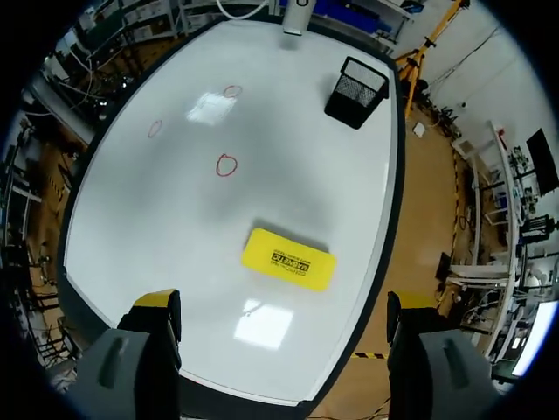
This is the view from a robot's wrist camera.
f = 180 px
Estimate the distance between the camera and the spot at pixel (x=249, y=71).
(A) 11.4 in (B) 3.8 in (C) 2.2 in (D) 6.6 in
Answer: A
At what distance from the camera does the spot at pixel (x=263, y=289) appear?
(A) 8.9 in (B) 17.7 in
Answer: A
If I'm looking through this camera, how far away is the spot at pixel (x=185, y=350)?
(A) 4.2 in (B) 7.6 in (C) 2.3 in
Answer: B
